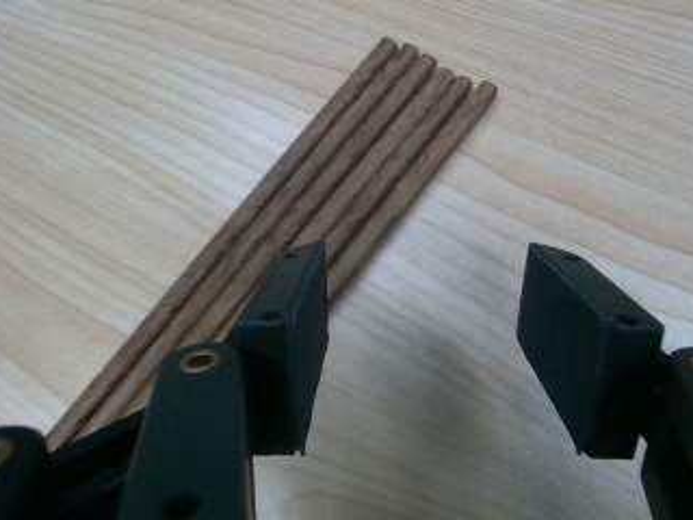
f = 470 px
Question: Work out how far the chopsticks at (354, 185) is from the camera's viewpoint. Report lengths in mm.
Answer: I'd say 147mm.

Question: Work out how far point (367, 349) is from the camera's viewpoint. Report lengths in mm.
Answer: I'd say 128mm.

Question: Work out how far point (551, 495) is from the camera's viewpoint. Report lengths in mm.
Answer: I'd say 108mm.

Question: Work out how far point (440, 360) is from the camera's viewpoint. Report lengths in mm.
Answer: I'd say 125mm.

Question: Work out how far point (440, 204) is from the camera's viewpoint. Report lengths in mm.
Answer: I'd say 146mm.

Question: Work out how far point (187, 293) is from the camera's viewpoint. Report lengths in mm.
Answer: I'd say 137mm.

